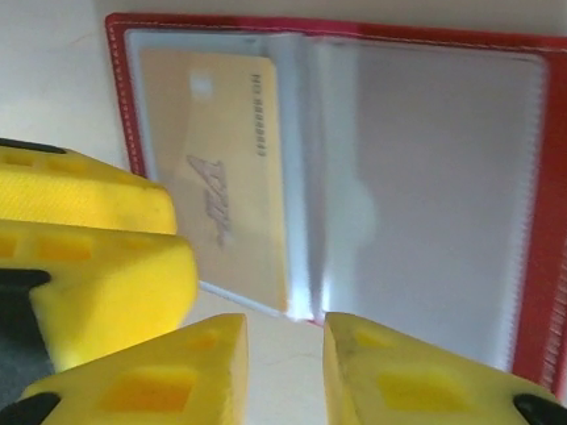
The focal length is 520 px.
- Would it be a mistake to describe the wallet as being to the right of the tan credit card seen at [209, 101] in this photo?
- No
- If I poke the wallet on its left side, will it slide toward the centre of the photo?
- No
